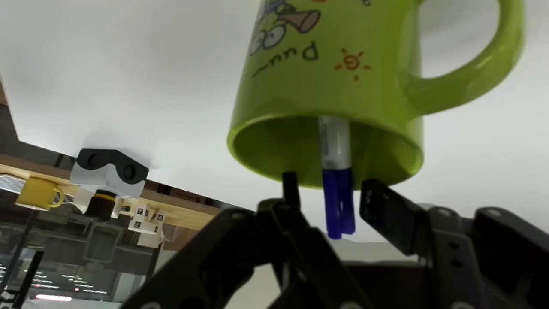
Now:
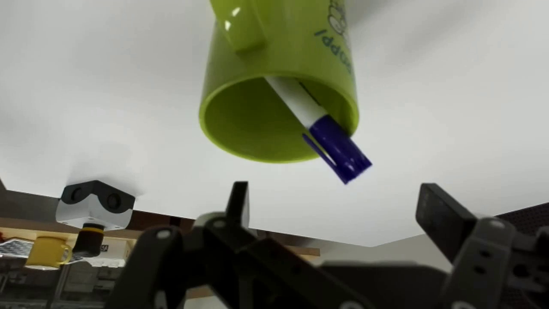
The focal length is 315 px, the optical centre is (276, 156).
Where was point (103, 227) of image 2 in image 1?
[115, 195]
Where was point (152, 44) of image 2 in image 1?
[225, 57]
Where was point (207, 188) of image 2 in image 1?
[224, 174]
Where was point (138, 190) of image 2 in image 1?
[153, 164]
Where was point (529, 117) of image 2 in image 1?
out of view
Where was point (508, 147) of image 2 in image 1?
[525, 193]
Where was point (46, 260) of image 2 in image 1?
[37, 201]
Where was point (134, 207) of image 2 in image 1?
[146, 178]
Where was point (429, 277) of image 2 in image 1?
on the gripper
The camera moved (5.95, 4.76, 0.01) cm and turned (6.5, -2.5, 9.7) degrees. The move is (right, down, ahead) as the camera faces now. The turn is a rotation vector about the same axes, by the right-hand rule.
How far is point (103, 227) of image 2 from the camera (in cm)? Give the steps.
Same point in image 1: (115, 195)
Lens distortion: small
Corrected for the turn = (115, 195) rotated by (-6.5, 2.5, -9.7) degrees = (140, 256)
Shift in x = 140 − 103 = 37 px
Pixels from centre = 140 − 276 = -136 px
Depth = (focal length × move right − pixels from centre × move ahead) ÷ shift = (315 × 5.95 − (-136) × 0.01) ÷ 37 = (1874.25 − (-1.36)) ÷ 37 = 1875.61 ÷ 37 = 50.7 cm
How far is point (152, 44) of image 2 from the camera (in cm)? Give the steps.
Same point in image 1: (225, 57)
Lens distortion: small
Corrected for the turn = (225, 57) rotated by (-6.5, 2.5, -9.7) degrees = (228, 104)
Shift in x = 228 − 152 = 76 px
Pixels from centre = 228 − 276 = -48 px
Depth = (focal length × move right − pixels from centre × move ahead) ÷ shift = (315 × 5.95 − (-48) × 0.01) ÷ 76 = (1874.25 − (-0.48)) ÷ 76 = 1874.73 ÷ 76 = 24.7 cm
